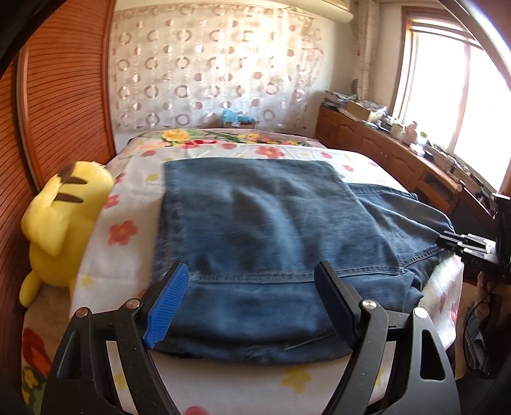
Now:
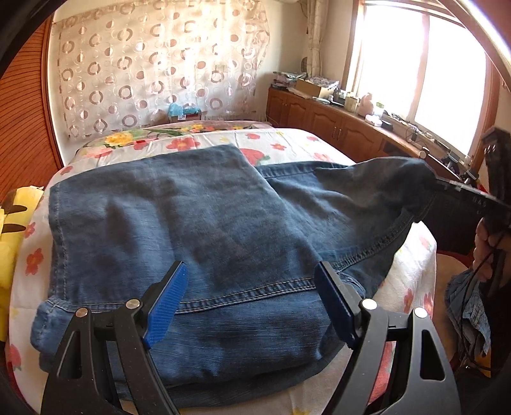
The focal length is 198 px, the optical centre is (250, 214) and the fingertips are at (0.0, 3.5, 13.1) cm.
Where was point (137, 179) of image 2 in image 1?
[260, 175]
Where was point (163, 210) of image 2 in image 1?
[284, 204]
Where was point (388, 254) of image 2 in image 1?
[432, 261]
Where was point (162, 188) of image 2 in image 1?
[282, 187]
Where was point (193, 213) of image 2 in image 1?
[309, 211]
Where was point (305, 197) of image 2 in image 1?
[375, 212]
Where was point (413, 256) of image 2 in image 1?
[447, 269]
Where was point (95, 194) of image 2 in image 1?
[218, 179]
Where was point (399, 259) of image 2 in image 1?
[438, 269]
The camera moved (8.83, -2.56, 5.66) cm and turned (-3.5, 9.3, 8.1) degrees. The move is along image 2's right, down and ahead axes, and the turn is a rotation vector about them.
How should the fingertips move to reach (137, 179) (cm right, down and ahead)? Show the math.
In image 1: (260, 175)
Lens distortion: too large to triangulate
Depth ≈ 19.1 cm
Right of the camera ≈ -12.5 cm
Down from the camera ≈ -3.8 cm
Offset = (right, down, depth) − fingertips = (-12.5, -3.8, 19.1) − (0.0, 3.5, 13.1) = (-12.5, -7.3, 6.0) cm
Is that point where the fingertips would close? no
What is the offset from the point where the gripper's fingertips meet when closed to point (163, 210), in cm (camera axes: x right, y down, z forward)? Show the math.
In image 1: (284, 204)
Lens distortion: too large to triangulate
Depth ≈ 18.5 cm
Right of the camera ≈ -8.8 cm
Down from the camera ≈ -0.4 cm
Offset = (right, down, depth) − fingertips = (-8.8, -0.4, 18.5) − (0.0, 3.5, 13.1) = (-8.8, -3.9, 5.4) cm
Is that point where the fingertips would close? no
